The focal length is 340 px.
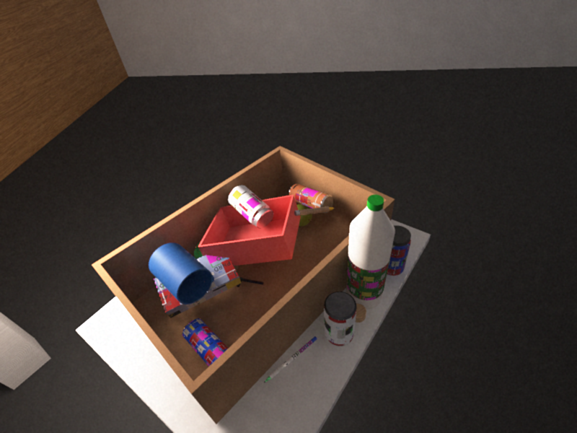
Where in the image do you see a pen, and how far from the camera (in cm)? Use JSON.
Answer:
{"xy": [291, 359], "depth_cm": 72.7}

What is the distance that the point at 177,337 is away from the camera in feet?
2.597

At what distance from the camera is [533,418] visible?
1.270 metres

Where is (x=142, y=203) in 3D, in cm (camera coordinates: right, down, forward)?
(-104.4, -9.5, 240.2)

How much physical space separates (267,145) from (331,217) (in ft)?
6.223

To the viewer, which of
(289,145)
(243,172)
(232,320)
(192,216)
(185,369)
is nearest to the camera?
(185,369)

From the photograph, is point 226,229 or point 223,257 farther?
point 226,229

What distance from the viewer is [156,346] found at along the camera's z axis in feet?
1.975

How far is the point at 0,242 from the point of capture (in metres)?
2.238

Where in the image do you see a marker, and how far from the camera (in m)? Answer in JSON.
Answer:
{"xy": [312, 211], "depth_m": 0.860}

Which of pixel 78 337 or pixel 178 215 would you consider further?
pixel 78 337

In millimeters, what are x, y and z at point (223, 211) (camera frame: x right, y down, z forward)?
(-180, -13, 938)

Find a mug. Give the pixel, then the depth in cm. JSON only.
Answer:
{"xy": [177, 269], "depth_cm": 67.3}

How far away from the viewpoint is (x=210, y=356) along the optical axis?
700mm

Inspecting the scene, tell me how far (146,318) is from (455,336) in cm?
133.3

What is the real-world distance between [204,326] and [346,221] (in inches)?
19.19

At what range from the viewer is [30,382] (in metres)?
1.539

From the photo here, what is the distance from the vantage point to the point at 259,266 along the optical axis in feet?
3.020

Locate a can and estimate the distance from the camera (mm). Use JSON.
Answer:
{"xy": [203, 340], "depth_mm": 723}

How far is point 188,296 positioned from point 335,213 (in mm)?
491

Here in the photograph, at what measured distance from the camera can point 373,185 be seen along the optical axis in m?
2.316
